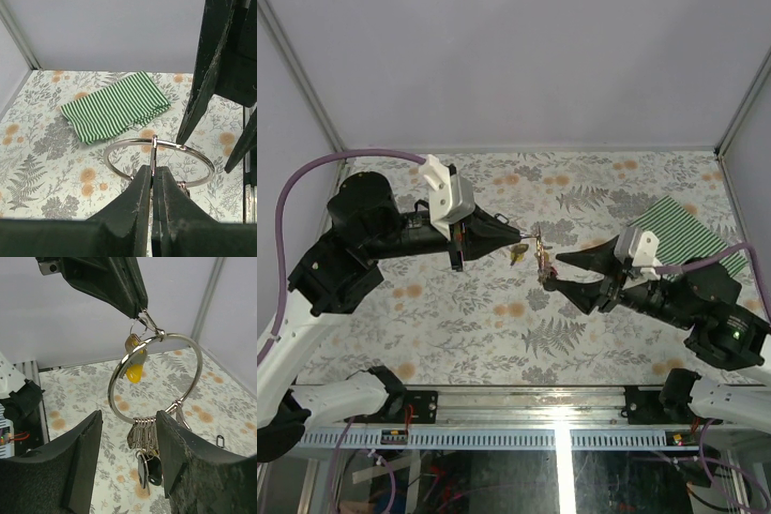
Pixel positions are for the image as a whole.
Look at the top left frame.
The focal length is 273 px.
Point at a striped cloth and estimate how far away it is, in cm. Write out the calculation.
Location: (115, 105)
Opposite edges: (74, 128), (160, 89)
Apparent span = sqrt((160 - 74)^2 + (128 - 89)^2) = 94 px
Physical span: about 26.2 cm
Depth = focal length * physical span / apparent span = 273 * 26.2 / 94 = 76.1 cm
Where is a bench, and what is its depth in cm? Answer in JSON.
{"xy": [37, 169], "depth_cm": 69.7}
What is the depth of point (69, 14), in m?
0.805
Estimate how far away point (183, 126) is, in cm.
21.8
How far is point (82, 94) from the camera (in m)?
0.842
